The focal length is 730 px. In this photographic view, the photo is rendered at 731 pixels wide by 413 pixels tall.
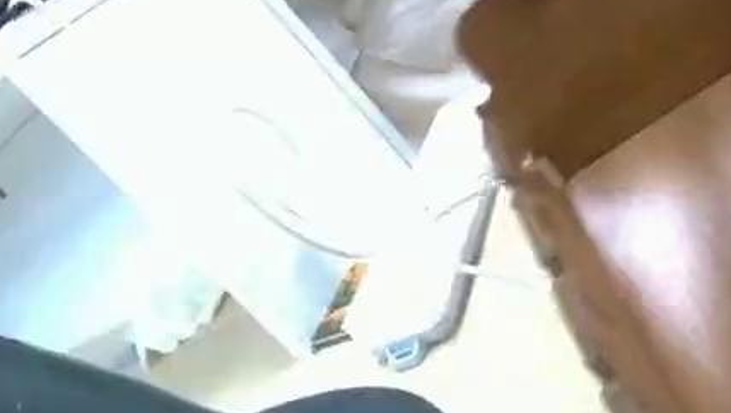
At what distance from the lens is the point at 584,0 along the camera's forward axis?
24.7 centimetres

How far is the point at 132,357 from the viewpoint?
689mm

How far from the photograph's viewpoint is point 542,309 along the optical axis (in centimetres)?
31.7

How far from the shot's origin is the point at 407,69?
0.833 metres

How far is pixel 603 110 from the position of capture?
27.0 cm

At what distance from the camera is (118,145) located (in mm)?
387
